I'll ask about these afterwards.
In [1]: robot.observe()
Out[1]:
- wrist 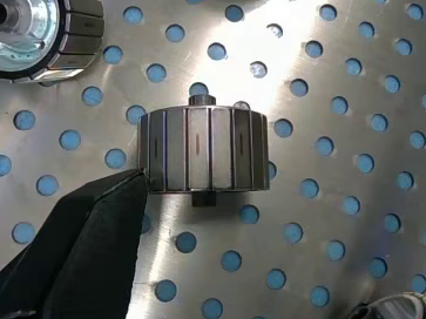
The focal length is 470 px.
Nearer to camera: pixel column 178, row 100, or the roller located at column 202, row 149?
roller located at column 202, row 149

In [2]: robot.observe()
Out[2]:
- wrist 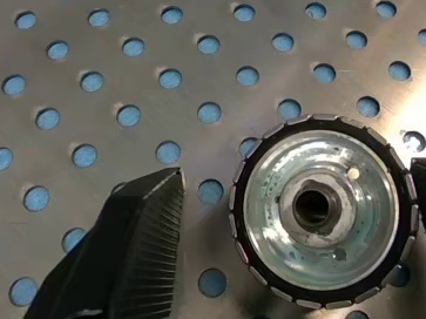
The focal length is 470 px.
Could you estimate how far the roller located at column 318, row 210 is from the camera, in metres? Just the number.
0.097

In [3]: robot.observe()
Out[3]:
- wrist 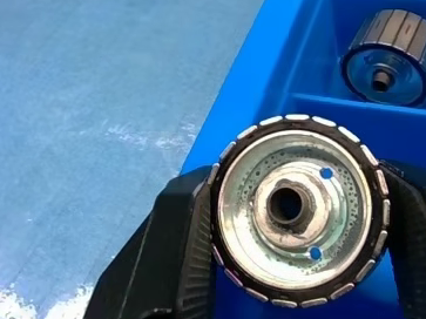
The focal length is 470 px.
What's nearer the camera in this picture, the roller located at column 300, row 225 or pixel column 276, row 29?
roller located at column 300, row 225

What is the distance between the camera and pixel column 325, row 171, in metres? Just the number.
0.094

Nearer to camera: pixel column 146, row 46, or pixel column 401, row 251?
pixel column 401, row 251

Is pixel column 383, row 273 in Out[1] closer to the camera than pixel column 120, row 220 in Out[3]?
Yes

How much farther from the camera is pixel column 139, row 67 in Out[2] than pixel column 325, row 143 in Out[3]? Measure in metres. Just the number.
0.041

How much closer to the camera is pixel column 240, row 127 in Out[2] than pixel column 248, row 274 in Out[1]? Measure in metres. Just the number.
0.021

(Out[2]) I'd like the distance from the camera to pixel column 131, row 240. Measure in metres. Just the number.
0.077

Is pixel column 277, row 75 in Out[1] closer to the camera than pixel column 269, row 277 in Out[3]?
No

